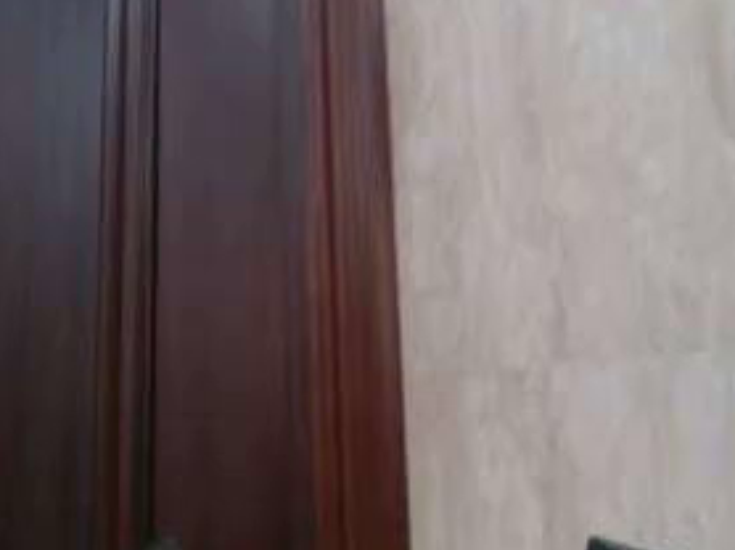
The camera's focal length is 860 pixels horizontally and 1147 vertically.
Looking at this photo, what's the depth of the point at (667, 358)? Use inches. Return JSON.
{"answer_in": 21.1}

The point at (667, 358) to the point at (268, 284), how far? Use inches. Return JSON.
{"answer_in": 11.3}

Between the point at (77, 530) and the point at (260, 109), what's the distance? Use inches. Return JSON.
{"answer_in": 10.9}

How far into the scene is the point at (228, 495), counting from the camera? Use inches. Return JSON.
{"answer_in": 24.3}

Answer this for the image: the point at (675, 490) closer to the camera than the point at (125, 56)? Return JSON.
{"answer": true}

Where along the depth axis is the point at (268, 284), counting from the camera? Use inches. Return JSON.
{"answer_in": 25.6}

